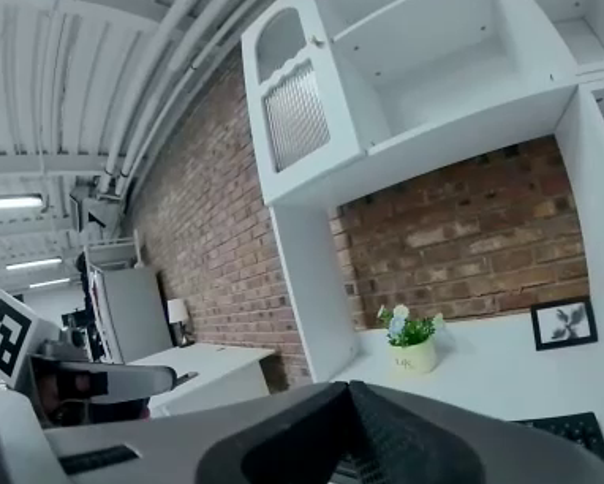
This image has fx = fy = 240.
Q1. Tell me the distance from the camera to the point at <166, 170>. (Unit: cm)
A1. 208.3

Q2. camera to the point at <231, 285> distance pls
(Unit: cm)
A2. 138.9

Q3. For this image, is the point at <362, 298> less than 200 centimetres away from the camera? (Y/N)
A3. Y.

